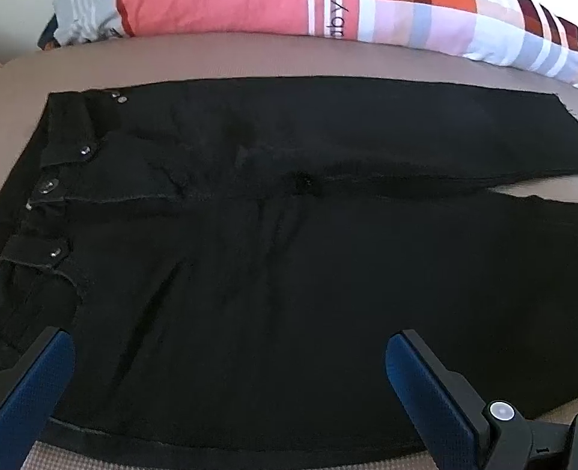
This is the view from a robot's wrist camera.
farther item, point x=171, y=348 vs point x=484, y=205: Point x=484, y=205
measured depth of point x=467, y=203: 30.5 centimeters
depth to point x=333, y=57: 47.0 centimeters
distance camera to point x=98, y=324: 20.3 centimeters
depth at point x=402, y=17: 46.5 centimeters
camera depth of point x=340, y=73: 44.0 centimeters
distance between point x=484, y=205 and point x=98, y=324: 32.6 centimeters
